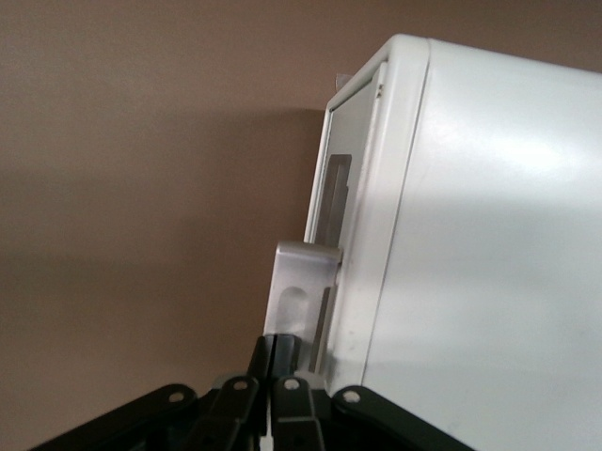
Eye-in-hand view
> Checking: how far is the point located at (303, 282) from my camera right now (inches)?
5.8
> Check whether the surface at (294, 282) lies at a greater depth than the surface at (75, 169). Yes or no?
no
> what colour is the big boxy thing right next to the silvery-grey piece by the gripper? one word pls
white
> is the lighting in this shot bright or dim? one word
dim
> Work out whether the surface at (509, 267) or the surface at (100, 148) is the more distant one.
surface at (100, 148)
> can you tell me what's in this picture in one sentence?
a black gripper is up against a silvery-grey piece at the front of a white boxy object with rounded edges, with a plain brown surface behind it.
